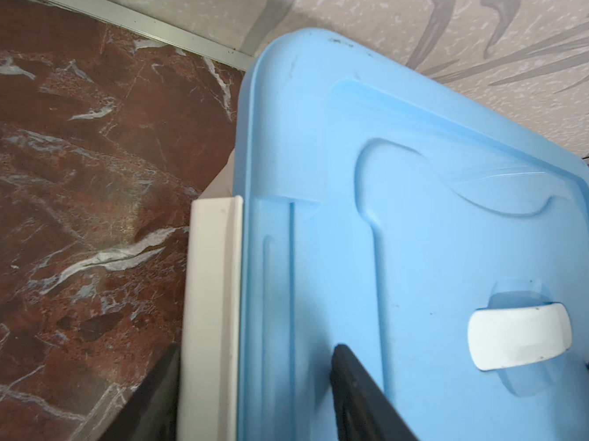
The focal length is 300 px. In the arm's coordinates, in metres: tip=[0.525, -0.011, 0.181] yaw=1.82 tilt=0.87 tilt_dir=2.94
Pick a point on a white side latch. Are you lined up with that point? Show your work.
White side latch: pixel (210, 297)
Spot straight below the gripper: (256, 365)
Gap right in the picture ≈ -0.019 m
Gap up in the picture ≈ 0.020 m
Picture right, in the arm's axes = (cos(yaw), sin(yaw)) = (cos(1.82), sin(1.82)) = (-0.247, 0.969)
Picture up, in the arm's axes = (-sin(yaw), cos(yaw)) = (-0.969, -0.247)
Move = gap right × picture right + gap up × picture up = -0.019 × (-0.247, 0.969) + 0.020 × (-0.969, -0.247) = (-0.015, -0.023) m
Goal = tip + move = (0.525, -0.011) + (-0.015, -0.023) = (0.510, -0.034) m
Length of the move = √((-0.015)² + (-0.023)²) = 0.027 m
Lined up (within 0.02 m)? 0.027 ≥ 0.02, so no
